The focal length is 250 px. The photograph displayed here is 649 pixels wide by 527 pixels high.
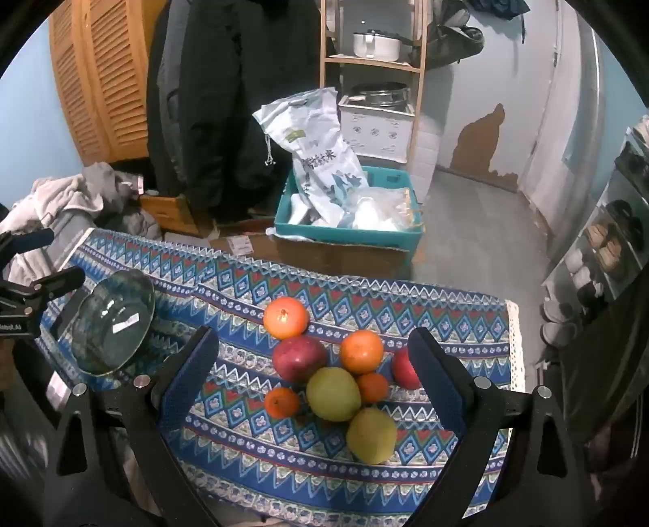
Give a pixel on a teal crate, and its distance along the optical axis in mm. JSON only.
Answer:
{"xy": [349, 237], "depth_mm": 561}

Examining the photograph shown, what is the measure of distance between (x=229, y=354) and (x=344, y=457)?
0.757ft

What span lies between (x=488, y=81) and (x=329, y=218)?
135.1 cm

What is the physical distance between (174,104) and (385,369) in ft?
2.498

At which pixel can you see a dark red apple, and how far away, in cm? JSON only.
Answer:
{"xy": [298, 358], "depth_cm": 30.3}

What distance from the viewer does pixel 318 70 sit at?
1.895 ft

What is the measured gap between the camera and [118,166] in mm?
843

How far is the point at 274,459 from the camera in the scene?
254 millimetres

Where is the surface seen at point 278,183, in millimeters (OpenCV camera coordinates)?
(-102, -223, 685)

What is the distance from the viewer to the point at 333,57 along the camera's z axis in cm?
54.2

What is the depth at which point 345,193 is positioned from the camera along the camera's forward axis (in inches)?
23.74

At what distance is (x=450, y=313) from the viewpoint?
1.242ft

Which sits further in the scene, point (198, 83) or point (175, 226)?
point (175, 226)

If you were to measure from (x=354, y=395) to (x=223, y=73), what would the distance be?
0.694 meters

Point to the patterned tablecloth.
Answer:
[406,478]

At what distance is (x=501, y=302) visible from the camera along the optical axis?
14.26 inches

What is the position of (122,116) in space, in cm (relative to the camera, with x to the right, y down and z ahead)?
(-71.2, -54.3, 60.1)

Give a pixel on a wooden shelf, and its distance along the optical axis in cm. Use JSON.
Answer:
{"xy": [373, 61], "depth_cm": 52.3}

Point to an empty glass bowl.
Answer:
(114, 324)

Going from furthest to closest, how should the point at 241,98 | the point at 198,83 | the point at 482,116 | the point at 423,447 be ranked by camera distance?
the point at 482,116 → the point at 241,98 → the point at 198,83 → the point at 423,447

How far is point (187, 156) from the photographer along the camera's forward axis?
561 mm

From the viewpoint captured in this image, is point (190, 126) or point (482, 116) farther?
point (482, 116)
